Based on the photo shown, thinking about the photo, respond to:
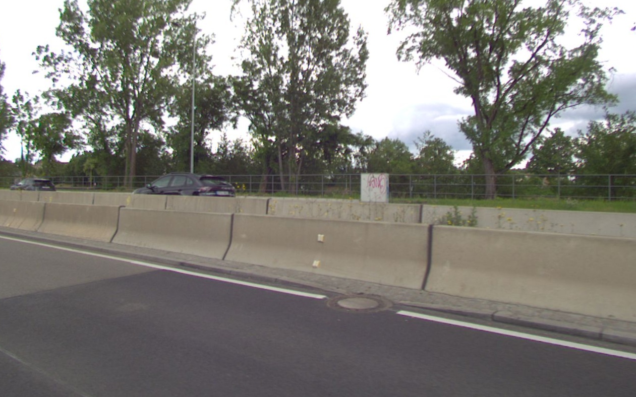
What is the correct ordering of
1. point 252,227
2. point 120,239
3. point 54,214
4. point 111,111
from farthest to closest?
point 111,111
point 54,214
point 120,239
point 252,227

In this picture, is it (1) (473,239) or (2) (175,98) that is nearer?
(1) (473,239)

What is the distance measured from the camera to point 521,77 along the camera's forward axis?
27346mm

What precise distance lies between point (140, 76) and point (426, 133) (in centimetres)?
2485

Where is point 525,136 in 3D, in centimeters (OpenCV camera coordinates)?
(1240, -366, 3056)

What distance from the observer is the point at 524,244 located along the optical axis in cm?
545

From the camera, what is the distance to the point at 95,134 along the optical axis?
155 ft

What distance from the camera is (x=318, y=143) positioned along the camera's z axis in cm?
3562

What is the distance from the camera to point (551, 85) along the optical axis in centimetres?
2613

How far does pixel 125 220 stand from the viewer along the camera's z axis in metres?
10.2

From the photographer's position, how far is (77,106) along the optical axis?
152ft

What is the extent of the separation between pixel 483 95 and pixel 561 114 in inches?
188

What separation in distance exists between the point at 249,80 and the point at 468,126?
649 inches

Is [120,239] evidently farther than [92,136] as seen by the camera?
No

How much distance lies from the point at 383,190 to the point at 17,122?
5384cm

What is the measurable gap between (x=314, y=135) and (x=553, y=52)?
15472 millimetres

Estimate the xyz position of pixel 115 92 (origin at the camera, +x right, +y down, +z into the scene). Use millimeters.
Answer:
(-19323, -9770, 46698)

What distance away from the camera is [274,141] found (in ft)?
124

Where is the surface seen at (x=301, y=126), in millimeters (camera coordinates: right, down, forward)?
(-1106, -4818, 34221)

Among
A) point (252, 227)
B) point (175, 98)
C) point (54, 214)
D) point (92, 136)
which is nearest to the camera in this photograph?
point (252, 227)

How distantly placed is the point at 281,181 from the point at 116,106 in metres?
26.2

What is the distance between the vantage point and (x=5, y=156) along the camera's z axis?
7043 centimetres
